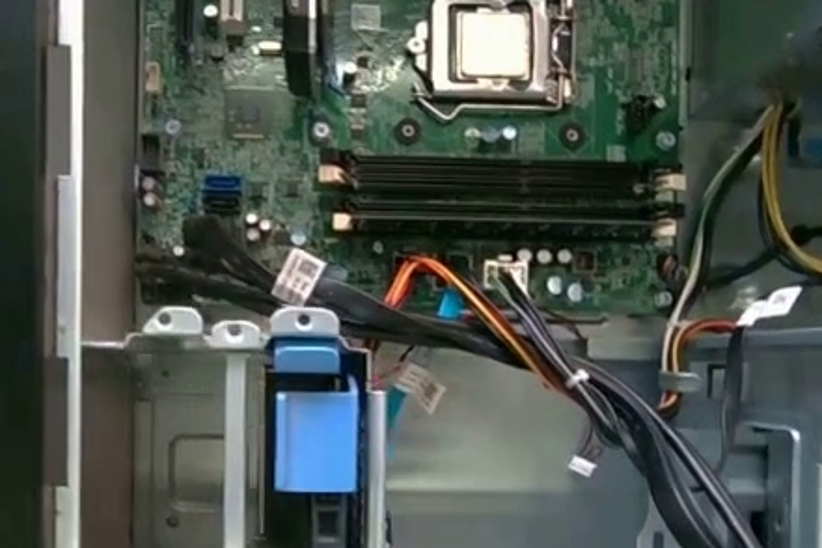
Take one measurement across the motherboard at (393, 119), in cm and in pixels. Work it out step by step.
True size ≈ 24.5 cm
Opposite edges: (140, 119), (681, 119)
Apparent size = 681 − 140 = 541 px
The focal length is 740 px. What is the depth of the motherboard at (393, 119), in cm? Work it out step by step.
Depth = focal length × true size / apparent size = 740 × 24.5 / 541 = 33.5 cm
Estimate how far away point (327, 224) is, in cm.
33.0
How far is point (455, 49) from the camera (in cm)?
32.7
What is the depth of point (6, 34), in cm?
17.2
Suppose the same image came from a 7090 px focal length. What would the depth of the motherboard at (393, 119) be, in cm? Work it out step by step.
Depth = focal length × true size / apparent size = 7090 × 24.5 / 541 = 321.1 cm
